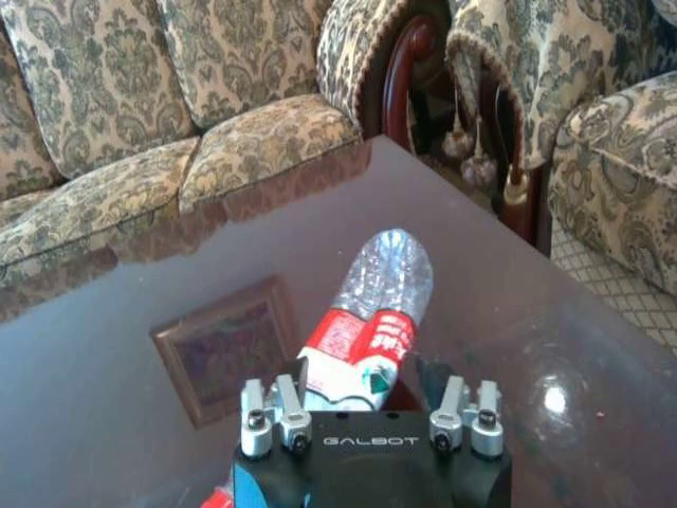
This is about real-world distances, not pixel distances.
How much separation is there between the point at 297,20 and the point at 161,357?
127.7 centimetres

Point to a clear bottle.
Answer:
[370,318]

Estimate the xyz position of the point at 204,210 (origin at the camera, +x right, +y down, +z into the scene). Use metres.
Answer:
(-0.229, -0.062, 0.580)

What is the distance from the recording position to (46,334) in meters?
0.41

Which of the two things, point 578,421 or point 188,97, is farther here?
point 188,97

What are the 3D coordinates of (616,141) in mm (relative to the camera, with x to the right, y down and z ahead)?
(464, -148, 571)

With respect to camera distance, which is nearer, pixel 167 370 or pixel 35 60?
pixel 167 370

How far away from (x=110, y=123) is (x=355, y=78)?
1.00m

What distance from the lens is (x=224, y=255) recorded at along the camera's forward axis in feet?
1.47

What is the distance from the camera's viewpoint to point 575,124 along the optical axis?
64.7 centimetres

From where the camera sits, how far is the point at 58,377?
34.8 centimetres

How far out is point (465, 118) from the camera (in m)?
1.00

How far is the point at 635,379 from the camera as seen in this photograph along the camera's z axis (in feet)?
0.65

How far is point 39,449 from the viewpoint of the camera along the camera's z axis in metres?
0.28

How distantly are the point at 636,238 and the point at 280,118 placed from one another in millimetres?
927

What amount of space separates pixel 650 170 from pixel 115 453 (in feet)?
2.38

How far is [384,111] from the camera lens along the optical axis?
97.0 centimetres
